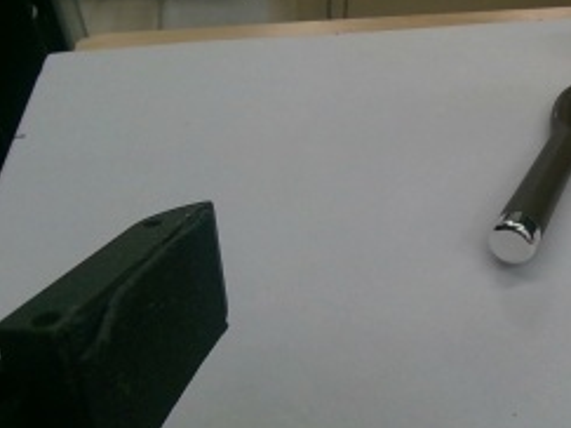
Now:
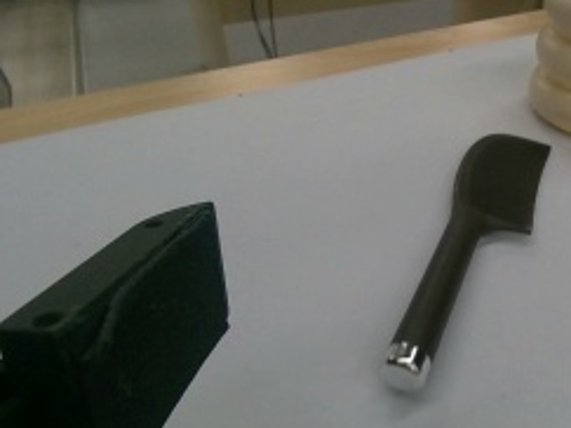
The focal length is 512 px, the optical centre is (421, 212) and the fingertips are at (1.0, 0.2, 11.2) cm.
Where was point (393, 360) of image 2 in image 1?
[504, 226]
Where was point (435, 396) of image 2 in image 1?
[541, 275]
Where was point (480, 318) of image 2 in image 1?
out of view
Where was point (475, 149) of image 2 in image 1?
out of view
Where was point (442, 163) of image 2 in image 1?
[535, 101]
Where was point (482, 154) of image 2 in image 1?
out of view
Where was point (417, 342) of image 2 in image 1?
[529, 213]
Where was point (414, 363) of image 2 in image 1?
[527, 231]
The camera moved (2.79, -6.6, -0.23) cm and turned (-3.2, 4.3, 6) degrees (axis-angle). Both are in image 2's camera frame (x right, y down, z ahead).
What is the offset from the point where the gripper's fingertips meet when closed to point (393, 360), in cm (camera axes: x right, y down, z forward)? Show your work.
Match in image 1: (504, 226)
Lens distortion: small
Without the rotation = (504, 226) rotated by (3.2, -4.3, -6) degrees = (465, 191)
Shift in y = 191 - 360 = -169 px
Pixels from centre = 191 - 212 = -21 px
Depth = (focal length * move down - pixels from centre * move ahead) / shift = (512 * (-6.6) - (-21) * (-0.23)) / (-169) = (-3379.2 - 4.83) / (-169) = -3384.03 / (-169) = 20.0 cm
Right of the camera = (x - centre x) * depth / focal length = (393 - 421) * 20.0 / 512 = -1.1 cm
Down from the camera = (y - centre y) * depth / focal length = (360 - 212) * 20.0 / 512 = 5.8 cm
From the fingertips = (right, down, depth) - fingertips = (-1.1, 5.8, 20.0) - (1.0, 0.2, 11.2) = (-2.1, 5.6, 8.8) cm
Would closing now pinch that exact spot? no
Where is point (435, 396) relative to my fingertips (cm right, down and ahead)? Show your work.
Match in image 1: (541, 275)
Lens distortion: small
Without the rotation = (541, 275) rotated by (3.2, -4.3, -6) degrees = (505, 235)
Shift in y = 235 - 396 = -161 px
Pixels from centre = 235 - 212 = 23 px
Depth = (focal length * move down - pixels from centre * move ahead) / shift = (512 * (-6.6) - 23 * (-0.23)) / (-161) = (-3379.2 - (-5.29)) / (-161) = -3373.91 / (-161) = 21.0 cm
Right of the camera = (x - centre x) * depth / focal length = (435 - 421) * 21.0 / 512 = 0.6 cm
Down from the camera = (y - centre y) * depth / focal length = (396 - 212) * 21.0 / 512 = 7.5 cm
From the fingertips = (right, down, depth) - fingertips = (0.6, 7.5, 21.0) - (1.0, 0.2, 11.2) = (-0.4, 7.3, 9.8) cm
Would closing now pinch that exact spot? no
